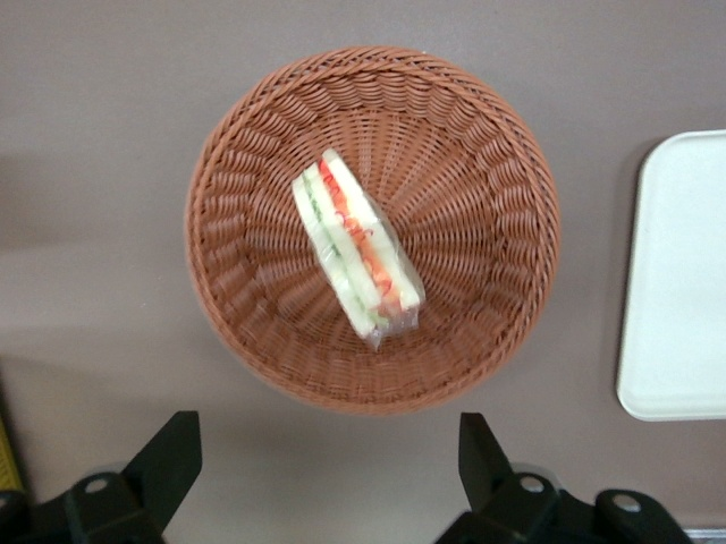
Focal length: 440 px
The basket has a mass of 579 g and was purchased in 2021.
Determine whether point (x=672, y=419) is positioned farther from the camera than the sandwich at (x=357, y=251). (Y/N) Y.
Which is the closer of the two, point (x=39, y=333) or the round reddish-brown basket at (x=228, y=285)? The round reddish-brown basket at (x=228, y=285).
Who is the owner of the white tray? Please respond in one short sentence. The owner of the tray cannot be determined from the photo.
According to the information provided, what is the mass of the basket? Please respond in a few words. 579 g
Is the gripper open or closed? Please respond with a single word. Open
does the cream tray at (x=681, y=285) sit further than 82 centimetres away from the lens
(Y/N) N.
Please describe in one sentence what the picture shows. A wrapped sandwich lies in a round reddish-brown wicker basket on a grey surface, with part of a white tray to the right and two black gripper fingers at the bottom.
